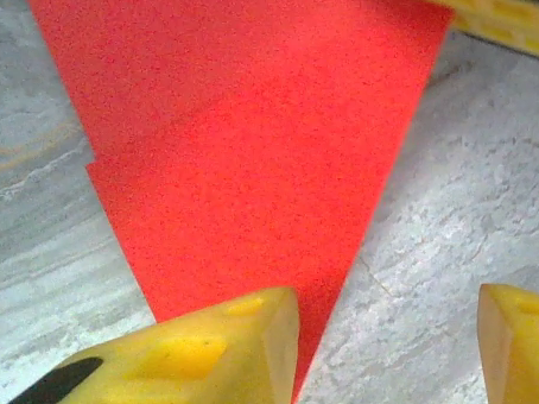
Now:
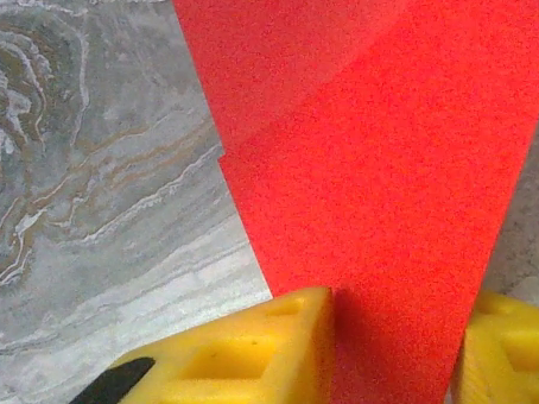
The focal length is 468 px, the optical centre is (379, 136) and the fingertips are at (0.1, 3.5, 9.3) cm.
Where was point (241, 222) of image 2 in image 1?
[108, 227]
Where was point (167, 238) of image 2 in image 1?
out of view
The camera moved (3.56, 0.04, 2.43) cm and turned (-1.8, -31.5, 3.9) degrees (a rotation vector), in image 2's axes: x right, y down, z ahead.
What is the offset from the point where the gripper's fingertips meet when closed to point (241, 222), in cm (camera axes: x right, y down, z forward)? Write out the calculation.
Same point in image 1: (108, 227)
Lens distortion: small
Corrected for the turn = (108, 227) rotated by (1.8, 31.5, -3.9) degrees = (396, 208)
Disparity in x = 396 - 241 = 155 px
Pixels from centre = 396 - 379 = 17 px
Depth = (focal length × move right - pixels from centre × move ahead) / disparity = (468 × 3.56 - 17 × 2.43) / 155 = (1666.08 - 41.31) / 155 = 1624.77 / 155 = 10.5 cm
Right of the camera = (x - centre x) × depth / focal length = (241 - 379) × 10.5 / 468 = -3.1 cm
Down from the camera = (y - centre y) × depth / focal length = (222 - 136) × 10.5 / 468 = 1.9 cm
From the fingertips = (right, down, depth) - fingertips = (-3.1, 1.9, 10.5) - (0.1, 3.5, 9.3) = (-3.2, -1.6, 1.2) cm
Between the fingers? no
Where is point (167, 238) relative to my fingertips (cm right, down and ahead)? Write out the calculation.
Same point in image 1: out of view, so can't triangulate
Depth ≈ 11.8 cm
Right of the camera = (x - centre x) × depth / focal length = (167 - 379) × 11.8 / 468 = -5.3 cm
Down from the camera = (y - centre y) × depth / focal length = (238 - 136) × 11.8 / 468 = 2.6 cm
From the fingertips = (right, down, depth) - fingertips = (-5.3, 2.6, 11.8) - (0.1, 3.5, 9.3) = (-5.4, -0.9, 2.5) cm
Between the fingers? no
